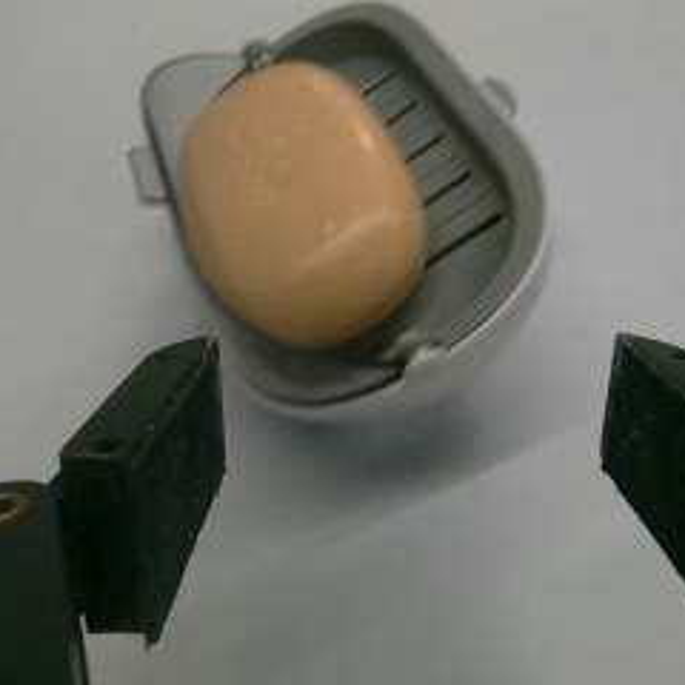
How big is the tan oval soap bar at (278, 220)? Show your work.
Physical size ≈ 5.2 cm
Endpoints: (201, 270), (396, 146)
Size in the image = √((396 − 201)² + (270 − 146)²) = 231 px
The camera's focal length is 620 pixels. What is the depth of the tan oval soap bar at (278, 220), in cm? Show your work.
Distance from the camera = focal length × physical size / size in the image = 620 × 5.2 / 231 = 14.0 cm
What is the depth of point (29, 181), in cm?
23.2
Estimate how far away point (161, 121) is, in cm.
16.7
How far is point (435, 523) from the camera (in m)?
0.155
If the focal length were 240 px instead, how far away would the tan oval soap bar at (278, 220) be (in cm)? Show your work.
Distance from the camera = focal length × physical size / size in the image = 240 × 5.2 / 231 = 5.4 cm
